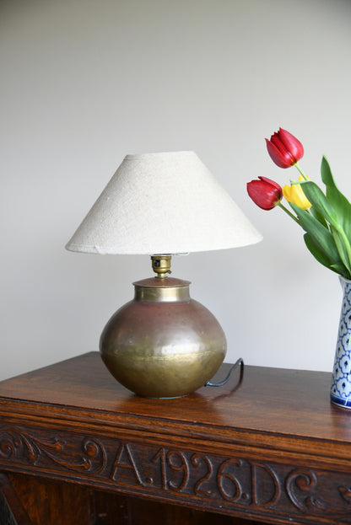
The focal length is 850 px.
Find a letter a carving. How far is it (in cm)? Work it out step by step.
Location: (126, 468)
Edges: (121, 445), (129, 484)
Apparent size = sqrt((129 - 121)^2 + (484 - 445)^2) = 40 px
Actual size: about 7.2 cm
Distance from the camera = focal length * actual size / apparent size = 850 * 7.2 / 40 = 153.0 cm
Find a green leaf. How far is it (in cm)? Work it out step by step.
Location: (318, 233)
Edges: (291, 202), (341, 262)
Apparent size = sqrt((341 - 291)^2 + (262 - 202)^2) = 78 px
Actual size: about 14.0 cm
Distance from the camera = focal length * actual size / apparent size = 850 * 14.0 / 78 = 152.6 cm
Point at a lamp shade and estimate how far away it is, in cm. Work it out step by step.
Location: (162, 210)
Edges: (88, 213), (238, 208)
Apparent size = sqrt((238 - 88)^2 + (213 - 208)^2) = 150 px
Actual size: about 27.2 cm
Distance from the camera = focal length * actual size / apparent size = 850 * 27.2 / 150 = 154.1 cm
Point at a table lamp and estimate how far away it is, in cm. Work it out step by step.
Location: (162, 301)
Edges: (162, 397), (164, 152)
Apparent size = sqrt((164 - 162)^2 + (397 - 152)^2) = 245 px
Actual size: about 44.7 cm
Distance from the camera = focal length * actual size / apparent size = 850 * 44.7 / 245 = 155.1 cm
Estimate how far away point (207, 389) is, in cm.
163.9
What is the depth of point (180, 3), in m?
1.955
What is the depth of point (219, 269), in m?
1.955
